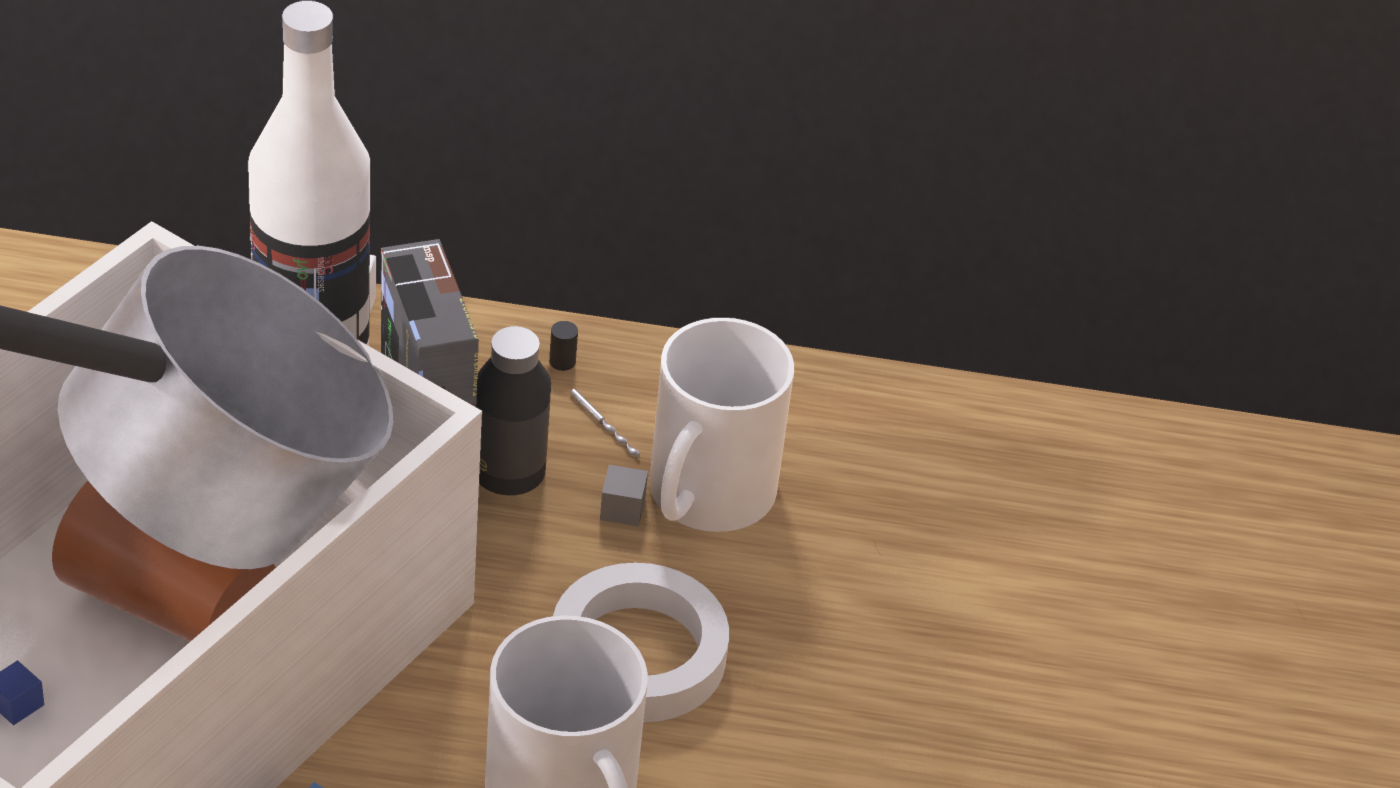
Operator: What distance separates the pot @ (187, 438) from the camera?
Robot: 1.66 m from the camera.
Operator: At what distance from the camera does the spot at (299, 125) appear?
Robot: Estimated at 1.84 m.
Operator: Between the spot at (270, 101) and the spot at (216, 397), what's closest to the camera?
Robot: The spot at (216, 397) sits closer.
